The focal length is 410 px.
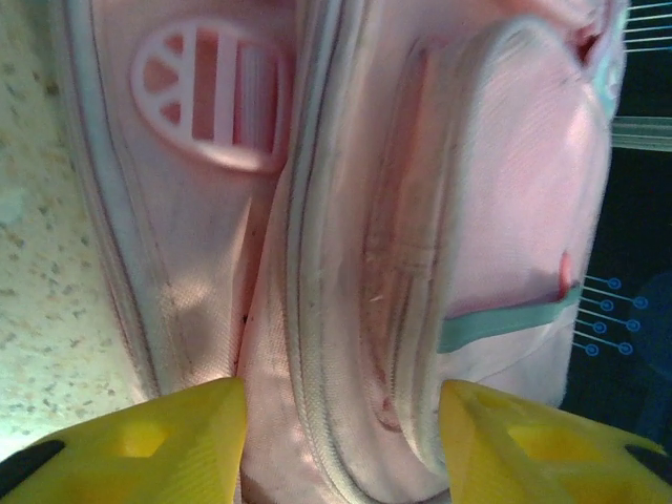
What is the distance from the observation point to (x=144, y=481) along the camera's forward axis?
0.180 feet

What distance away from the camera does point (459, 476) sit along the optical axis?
0.080 meters

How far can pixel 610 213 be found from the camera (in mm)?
658

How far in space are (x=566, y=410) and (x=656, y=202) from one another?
35.2 centimetres

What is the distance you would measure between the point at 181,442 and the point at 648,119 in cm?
82.2

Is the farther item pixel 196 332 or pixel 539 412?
pixel 196 332

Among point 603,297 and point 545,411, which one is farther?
point 603,297

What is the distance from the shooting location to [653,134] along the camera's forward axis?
2.104 feet

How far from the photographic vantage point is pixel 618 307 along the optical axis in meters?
0.613

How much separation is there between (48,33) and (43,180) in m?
0.036

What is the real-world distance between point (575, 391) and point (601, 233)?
25.3cm

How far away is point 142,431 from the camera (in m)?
0.071

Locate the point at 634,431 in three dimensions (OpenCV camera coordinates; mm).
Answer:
(417, 251, 564)

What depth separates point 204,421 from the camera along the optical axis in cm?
7.0

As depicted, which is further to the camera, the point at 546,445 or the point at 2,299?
the point at 2,299

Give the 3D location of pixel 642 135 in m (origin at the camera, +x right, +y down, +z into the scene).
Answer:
(0.493, -0.186, 0.651)

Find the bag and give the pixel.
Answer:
(347, 263)

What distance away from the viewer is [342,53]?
9.3cm
